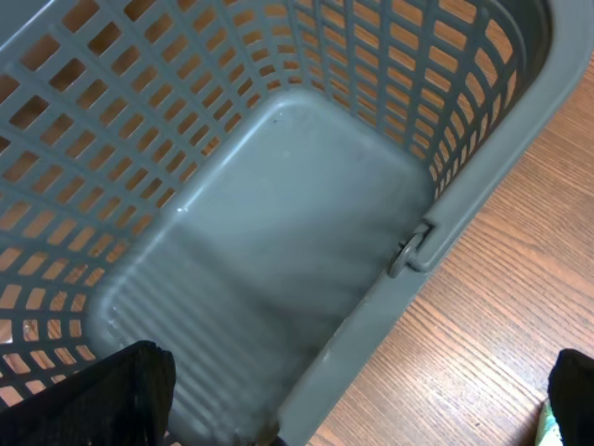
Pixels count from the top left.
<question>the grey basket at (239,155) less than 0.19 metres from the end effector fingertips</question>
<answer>No.</answer>
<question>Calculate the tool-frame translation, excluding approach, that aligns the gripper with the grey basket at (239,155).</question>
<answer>Left: 0.133 metres / down: 0.057 metres.</answer>
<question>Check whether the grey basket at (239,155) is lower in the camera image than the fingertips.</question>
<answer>No.</answer>
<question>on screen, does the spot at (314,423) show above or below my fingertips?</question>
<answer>Below.</answer>
